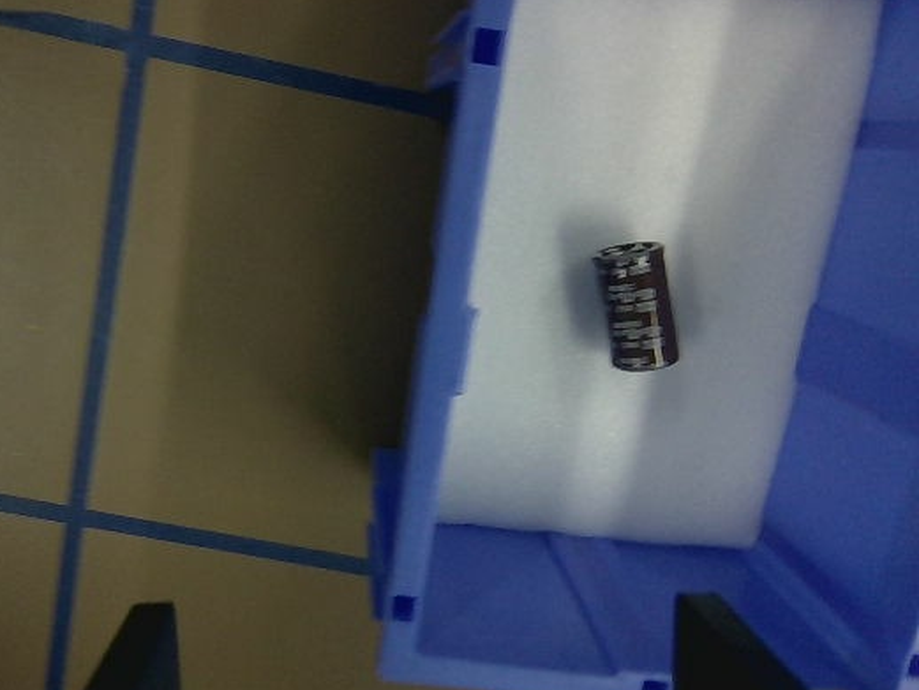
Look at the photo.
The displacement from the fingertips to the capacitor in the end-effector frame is 11 cm to the right, 6 cm up and 21 cm forward.
